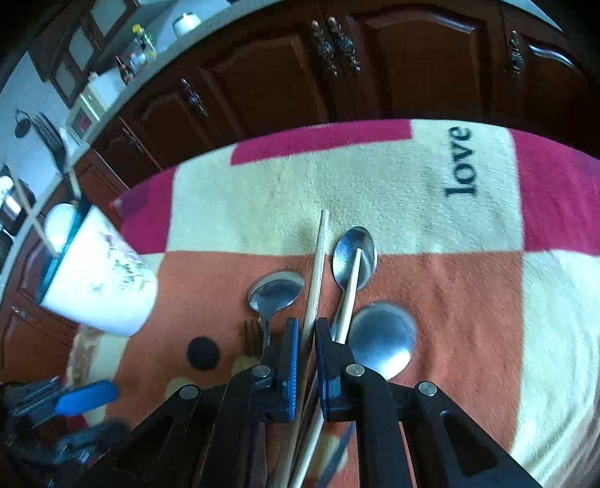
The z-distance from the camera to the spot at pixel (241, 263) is 190mm.
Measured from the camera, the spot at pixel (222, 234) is 212mm away.
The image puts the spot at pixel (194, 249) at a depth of 224mm.
